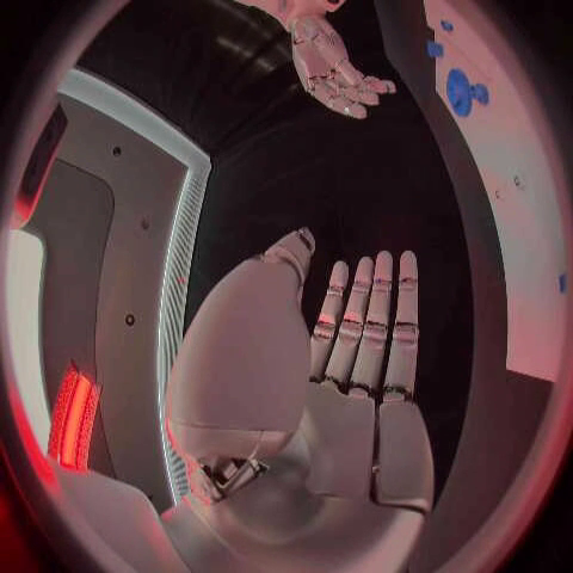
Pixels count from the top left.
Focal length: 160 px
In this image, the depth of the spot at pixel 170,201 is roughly 121.9 centimeters.
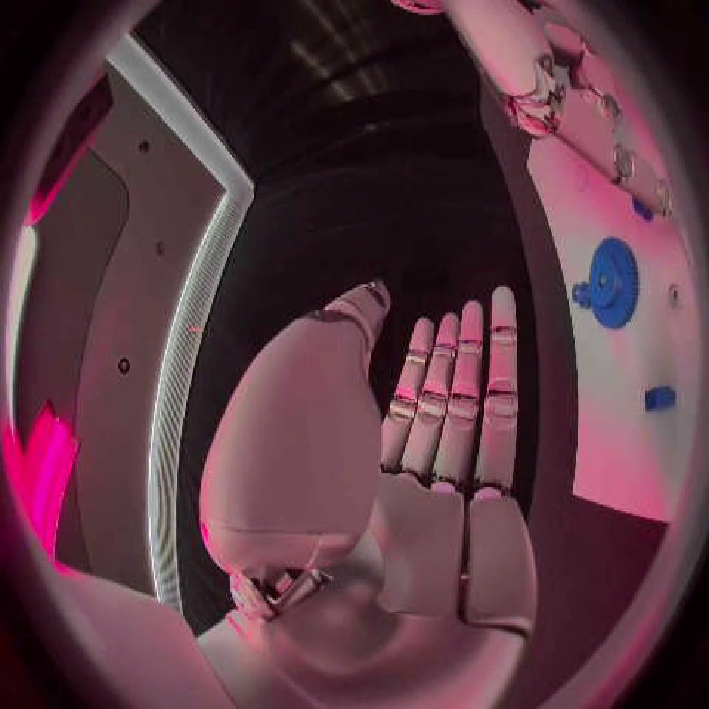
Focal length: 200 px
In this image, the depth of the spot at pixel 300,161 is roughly 117.3 centimeters.
